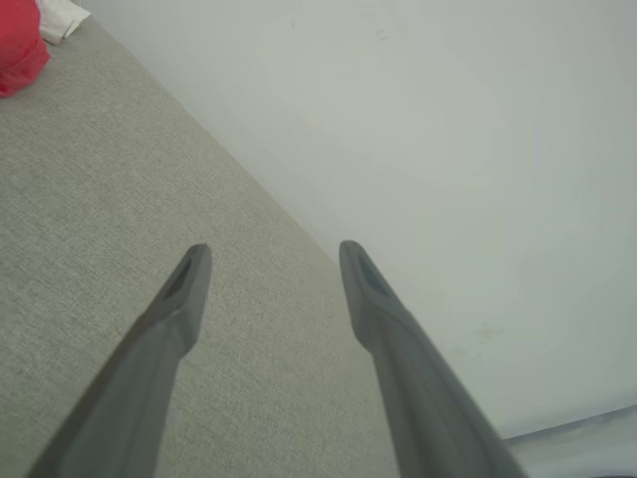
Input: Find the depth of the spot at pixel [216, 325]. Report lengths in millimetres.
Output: 247 millimetres
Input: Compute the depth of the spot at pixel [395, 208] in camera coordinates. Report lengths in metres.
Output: 0.682 metres
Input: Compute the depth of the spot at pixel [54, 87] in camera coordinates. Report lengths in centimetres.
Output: 23.7 centimetres
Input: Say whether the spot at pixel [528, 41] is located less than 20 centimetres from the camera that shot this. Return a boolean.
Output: false
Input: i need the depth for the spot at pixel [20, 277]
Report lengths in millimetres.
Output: 158 millimetres
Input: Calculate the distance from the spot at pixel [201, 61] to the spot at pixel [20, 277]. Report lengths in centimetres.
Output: 50.4 centimetres
